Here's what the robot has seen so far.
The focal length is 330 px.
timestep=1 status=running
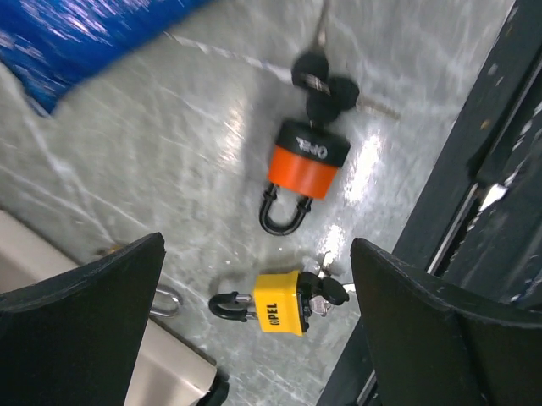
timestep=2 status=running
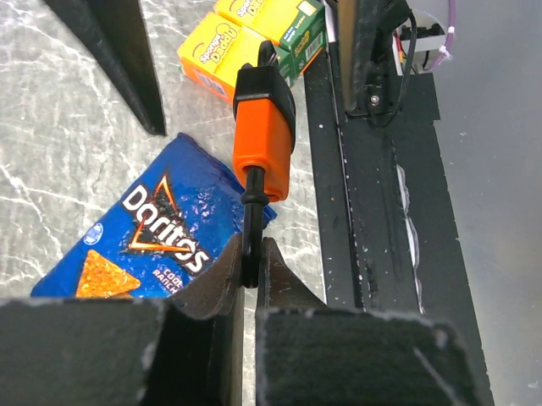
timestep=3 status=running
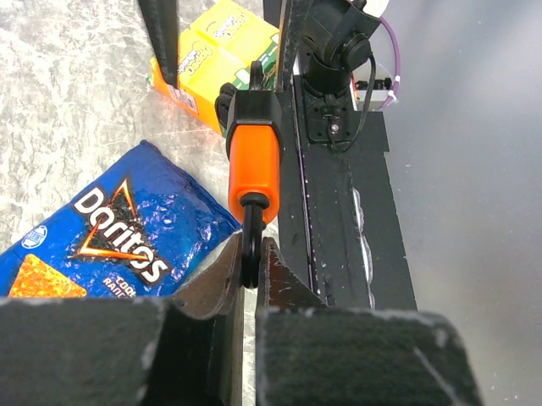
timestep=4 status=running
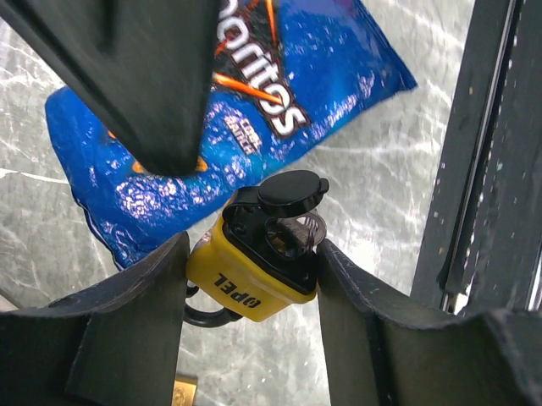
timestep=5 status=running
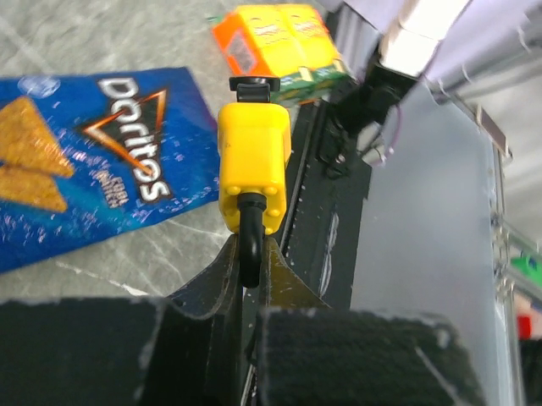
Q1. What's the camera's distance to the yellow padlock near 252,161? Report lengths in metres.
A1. 0.113 m.

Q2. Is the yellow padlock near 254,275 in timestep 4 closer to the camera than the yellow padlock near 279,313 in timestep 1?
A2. Yes.

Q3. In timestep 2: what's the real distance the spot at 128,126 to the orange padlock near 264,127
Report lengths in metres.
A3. 0.414 m.

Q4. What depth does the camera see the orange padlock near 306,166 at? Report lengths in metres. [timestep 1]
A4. 0.208 m.

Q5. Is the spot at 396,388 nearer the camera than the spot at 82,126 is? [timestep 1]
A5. Yes.

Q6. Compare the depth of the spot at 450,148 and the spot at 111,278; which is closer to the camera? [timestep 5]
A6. The spot at 111,278.

